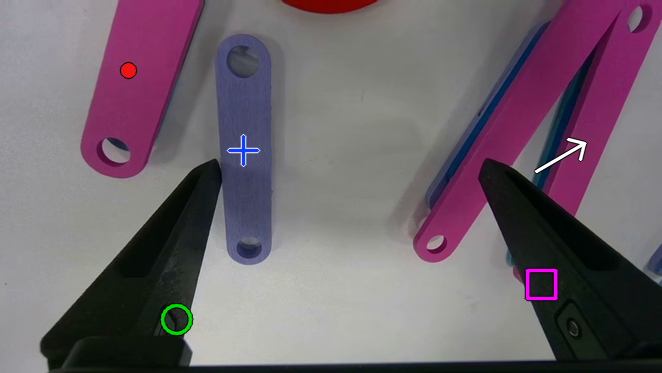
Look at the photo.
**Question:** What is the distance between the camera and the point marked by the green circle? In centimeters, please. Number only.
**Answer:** 8.3

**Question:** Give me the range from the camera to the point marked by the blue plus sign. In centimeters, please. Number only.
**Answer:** 11.9

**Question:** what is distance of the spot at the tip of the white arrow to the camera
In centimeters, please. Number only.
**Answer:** 13.9

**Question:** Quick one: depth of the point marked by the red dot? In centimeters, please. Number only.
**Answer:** 9.9

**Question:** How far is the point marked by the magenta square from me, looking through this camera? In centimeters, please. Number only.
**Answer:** 8.7

